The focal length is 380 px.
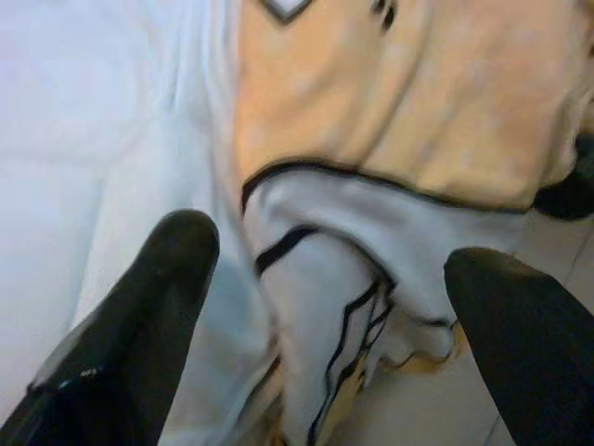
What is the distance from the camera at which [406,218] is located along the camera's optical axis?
0.580 ft

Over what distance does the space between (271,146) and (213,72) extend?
0.040 m

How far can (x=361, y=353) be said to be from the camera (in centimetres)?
20.1

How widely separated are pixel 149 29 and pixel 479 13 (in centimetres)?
15.5

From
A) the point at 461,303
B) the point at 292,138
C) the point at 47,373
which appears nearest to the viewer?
the point at 47,373

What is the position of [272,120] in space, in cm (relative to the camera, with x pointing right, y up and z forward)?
(-1.0, 3.8, 13.8)

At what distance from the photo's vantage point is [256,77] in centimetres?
14.0

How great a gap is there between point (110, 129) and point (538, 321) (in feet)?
0.439

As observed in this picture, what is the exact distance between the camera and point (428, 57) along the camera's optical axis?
6.90 inches

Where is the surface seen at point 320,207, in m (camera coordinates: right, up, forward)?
(0.009, 0.006, 0.147)

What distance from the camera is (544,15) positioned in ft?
0.612

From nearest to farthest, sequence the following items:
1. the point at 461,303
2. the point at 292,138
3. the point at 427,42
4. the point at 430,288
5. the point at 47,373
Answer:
the point at 47,373 → the point at 461,303 → the point at 292,138 → the point at 427,42 → the point at 430,288

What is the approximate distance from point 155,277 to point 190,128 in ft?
0.266

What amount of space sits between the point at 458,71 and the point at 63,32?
0.174 meters

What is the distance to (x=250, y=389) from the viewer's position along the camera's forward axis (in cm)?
14.9

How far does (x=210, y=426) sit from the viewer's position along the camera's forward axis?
0.135 meters

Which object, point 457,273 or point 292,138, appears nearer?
point 457,273

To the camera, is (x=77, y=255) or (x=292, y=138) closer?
(x=77, y=255)

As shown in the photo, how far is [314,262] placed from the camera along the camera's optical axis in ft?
0.494

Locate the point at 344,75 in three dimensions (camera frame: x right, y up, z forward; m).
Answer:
(0.018, 0.058, 0.148)

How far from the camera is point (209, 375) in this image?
0.433ft

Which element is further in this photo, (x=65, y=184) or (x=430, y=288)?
(x=430, y=288)

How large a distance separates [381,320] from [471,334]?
11.8 centimetres
